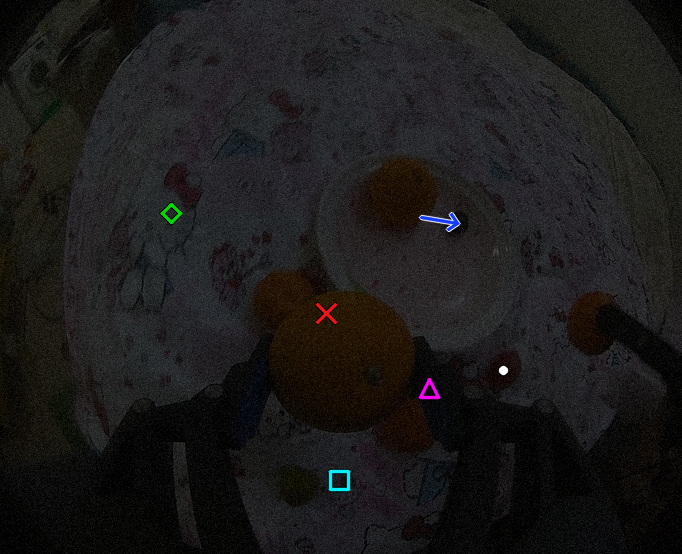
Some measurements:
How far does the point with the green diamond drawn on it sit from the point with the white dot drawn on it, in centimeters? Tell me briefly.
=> Best guess: 31.9 centimetres.
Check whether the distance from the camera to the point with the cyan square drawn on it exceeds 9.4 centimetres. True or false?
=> true
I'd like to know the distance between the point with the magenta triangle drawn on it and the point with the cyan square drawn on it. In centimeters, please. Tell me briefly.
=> About 14.0 centimetres apart.
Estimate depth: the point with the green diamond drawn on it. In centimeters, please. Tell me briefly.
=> Depth: 18.2 centimetres.
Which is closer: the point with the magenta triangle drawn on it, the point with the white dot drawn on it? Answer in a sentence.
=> The point with the magenta triangle drawn on it sits closer.
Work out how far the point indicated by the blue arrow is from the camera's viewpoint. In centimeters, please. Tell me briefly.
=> 25.0 centimetres from the camera.
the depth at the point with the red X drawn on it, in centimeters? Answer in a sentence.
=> The camera is 9.4 centimetres from the point with the red X drawn on it.
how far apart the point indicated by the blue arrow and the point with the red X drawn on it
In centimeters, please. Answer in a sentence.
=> It comes to 21.0 centimetres.
